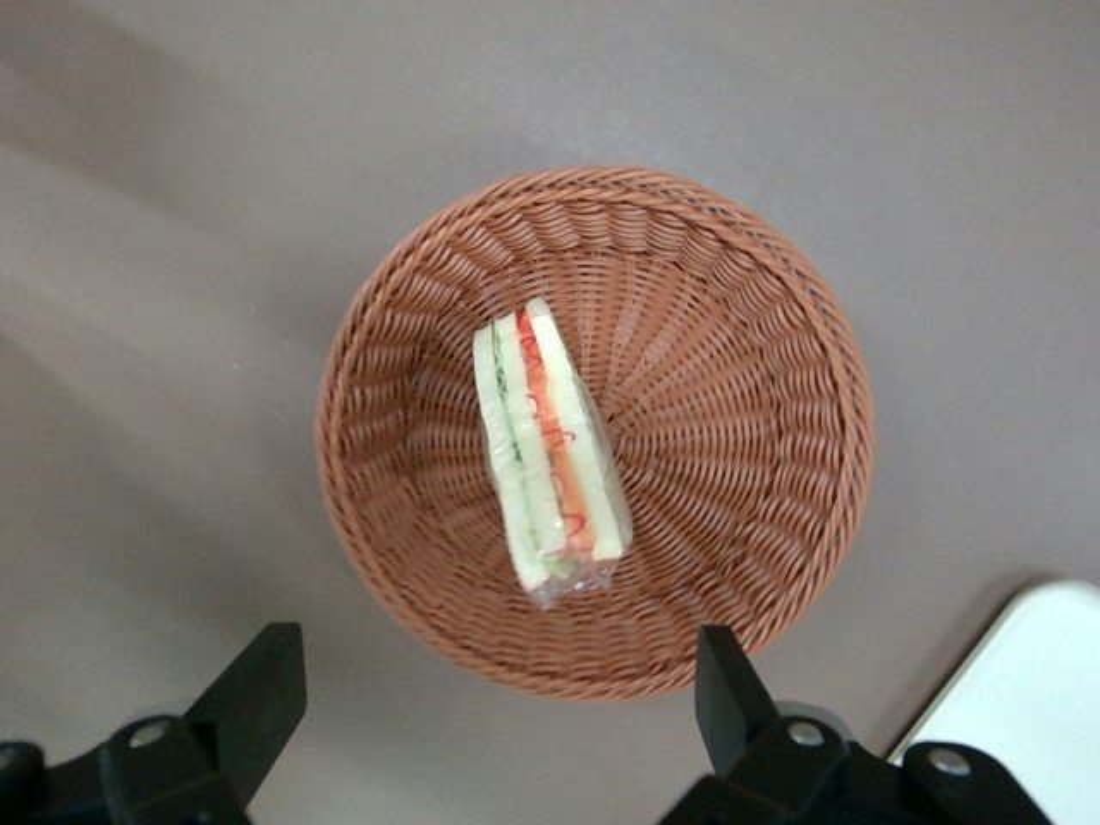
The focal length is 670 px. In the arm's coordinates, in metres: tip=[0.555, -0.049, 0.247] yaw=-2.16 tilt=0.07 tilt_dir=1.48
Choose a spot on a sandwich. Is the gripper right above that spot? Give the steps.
Sandwich: at (549, 461)
Where the gripper would land: (545, 474)
Offset right in the picture ≈ 0.002 m
Offset up in the picture ≈ 0.005 m
Picture right, in the arm's axes = (cos(yaw), sin(yaw)) = (cos(-2.16), sin(-2.16)) = (-0.556, -0.831)
Picture up, in the arm's axes = (-sin(yaw), cos(yaw)) = (0.831, -0.556)
Move = offset right × picture right + offset up × picture up = 0.002 × (-0.556, -0.831) + 0.005 × (0.831, -0.556) = (0.003, -0.004) m
Goal = tip + move = (0.555, -0.049) + (0.003, -0.004) = (0.558, -0.053) m
Distance to move = √(0.003² + (-0.004)²) = 0.005 m
Lined up (within 0.02 m)? 0.005 < 0.02, so yes
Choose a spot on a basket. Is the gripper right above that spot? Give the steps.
Basket: at (757, 342)
Where the gripper would land: (545, 474)
Offset right in the picture ≈ 0.113 m
Offset up in the picture ≈ 0.052 m
Picture right, in the arm's axes = (cos(yaw), sin(yaw)) = (cos(-2.16), sin(-2.16)) = (-0.556, -0.831)
Picture up, in the arm's axes = (-sin(yaw), cos(yaw)) = (0.831, -0.556)
Move = offset right × picture right + offset up × picture up = 0.113 × (-0.556, -0.831) + 0.052 × (0.831, -0.556) = (-0.020, -0.123) m
Goal = tip + move = (0.555, -0.049) + (-0.020, -0.123) = (0.535, -0.172) m
Distance to move = √((-0.020)² + (-0.123)²) = 0.125 m
Lined up (within 0.02 m)? 0.125 ≥ 0.02, so no
